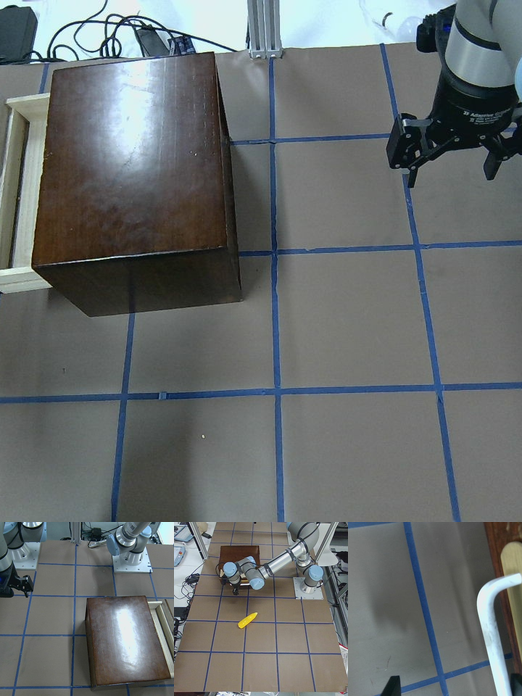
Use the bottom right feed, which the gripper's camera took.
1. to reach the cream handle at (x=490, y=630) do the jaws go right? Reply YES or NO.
YES
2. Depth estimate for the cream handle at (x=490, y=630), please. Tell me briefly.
Looks like 14.9 centimetres.
